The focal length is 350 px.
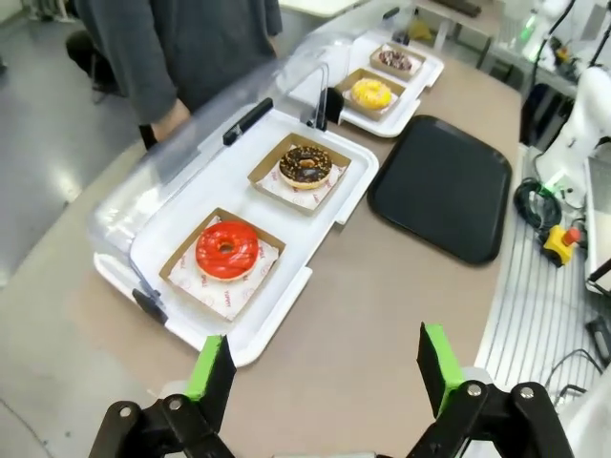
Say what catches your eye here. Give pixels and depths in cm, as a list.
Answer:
- donut [305,164]: 59.7 cm
- tray [441,182]: 64.5 cm

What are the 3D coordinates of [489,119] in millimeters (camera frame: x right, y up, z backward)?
(488, 304, -796)

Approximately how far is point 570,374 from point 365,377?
53.2 cm

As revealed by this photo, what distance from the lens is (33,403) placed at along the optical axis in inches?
38.26

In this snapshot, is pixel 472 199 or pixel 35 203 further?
pixel 35 203

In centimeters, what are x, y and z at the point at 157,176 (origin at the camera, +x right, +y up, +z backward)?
(-16.8, 6.6, -36.3)

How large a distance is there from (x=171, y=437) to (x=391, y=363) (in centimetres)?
41.7

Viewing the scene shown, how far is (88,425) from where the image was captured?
3.223 ft

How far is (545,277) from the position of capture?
69.7 cm

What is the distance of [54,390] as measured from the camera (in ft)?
3.355

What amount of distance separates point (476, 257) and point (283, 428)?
42.3 cm

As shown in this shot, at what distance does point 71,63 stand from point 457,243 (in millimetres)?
3252

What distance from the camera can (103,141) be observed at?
1772 millimetres

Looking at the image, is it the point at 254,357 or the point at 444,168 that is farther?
the point at 444,168

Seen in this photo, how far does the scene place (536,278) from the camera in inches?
27.34

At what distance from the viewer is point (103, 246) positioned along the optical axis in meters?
0.358

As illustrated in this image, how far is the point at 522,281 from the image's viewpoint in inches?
27.04

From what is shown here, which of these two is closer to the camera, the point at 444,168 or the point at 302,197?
the point at 302,197
